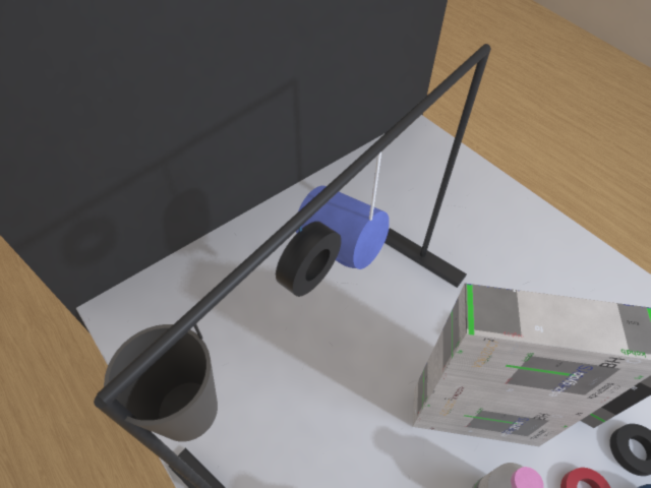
Calculate the distance from the box @ (529, 363) to the cup @ (169, 385). A rough figure will do. Reply in plain English.
That's roughly 330 millimetres.
Estimate the real-world distance between the point at (435, 374) and the point at (475, 472). A rough figure will do. Reply in plain English.
The distance is about 195 millimetres.
Verify: the box @ (529, 363) has smaller depth from the camera than the point at (640, 460). (Y/N)
Y
Calculate the distance from the point at (644, 223) to the point at (376, 332). A rough figure will do. Reply in plain English.
They're about 1905 millimetres apart.
